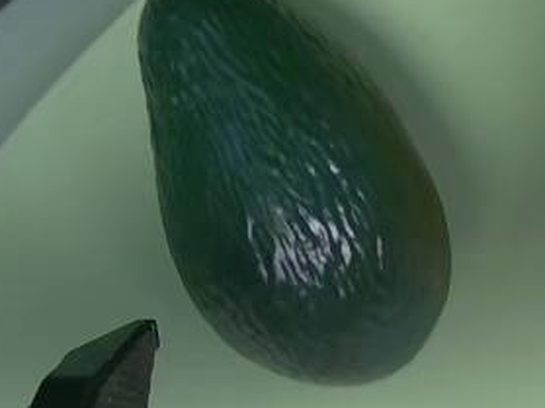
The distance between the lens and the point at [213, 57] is 16 cm.
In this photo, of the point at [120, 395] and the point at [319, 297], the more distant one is the point at [319, 297].
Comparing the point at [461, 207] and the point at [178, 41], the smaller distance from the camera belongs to the point at [178, 41].
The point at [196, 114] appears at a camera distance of 16 cm.
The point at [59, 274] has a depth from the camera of 20 cm.
